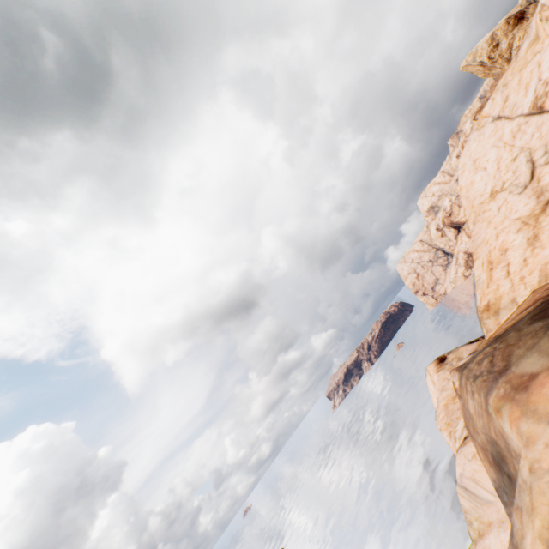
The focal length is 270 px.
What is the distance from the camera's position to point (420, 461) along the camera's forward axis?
57.4m

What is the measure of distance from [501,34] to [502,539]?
95415 mm

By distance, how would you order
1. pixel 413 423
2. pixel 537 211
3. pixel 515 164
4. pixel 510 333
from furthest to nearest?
1. pixel 413 423
2. pixel 515 164
3. pixel 537 211
4. pixel 510 333

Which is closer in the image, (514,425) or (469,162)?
(514,425)

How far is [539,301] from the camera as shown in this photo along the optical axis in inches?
283

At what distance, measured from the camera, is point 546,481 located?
14.1 ft

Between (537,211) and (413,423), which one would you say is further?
(413,423)

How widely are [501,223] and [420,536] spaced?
2161 inches

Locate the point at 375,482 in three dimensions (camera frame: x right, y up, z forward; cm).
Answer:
(2559, -5281, 6969)

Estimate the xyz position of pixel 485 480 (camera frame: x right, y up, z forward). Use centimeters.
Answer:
(803, -783, 1042)

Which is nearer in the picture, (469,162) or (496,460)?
(496,460)

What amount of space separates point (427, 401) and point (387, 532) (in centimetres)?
3353

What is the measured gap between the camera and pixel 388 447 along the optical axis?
253 feet

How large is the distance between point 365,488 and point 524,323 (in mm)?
87526

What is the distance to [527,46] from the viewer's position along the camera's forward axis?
39.8 ft

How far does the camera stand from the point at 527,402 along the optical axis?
535 centimetres

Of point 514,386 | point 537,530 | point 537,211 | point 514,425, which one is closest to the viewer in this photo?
point 537,530

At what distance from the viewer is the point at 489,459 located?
6.70 meters

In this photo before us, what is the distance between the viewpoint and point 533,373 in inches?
220

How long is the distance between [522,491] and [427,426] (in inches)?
2971

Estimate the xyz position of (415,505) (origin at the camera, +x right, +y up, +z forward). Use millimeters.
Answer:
(25462, -41715, 49531)

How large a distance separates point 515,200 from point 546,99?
3.92 meters

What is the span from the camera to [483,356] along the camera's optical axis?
7496mm
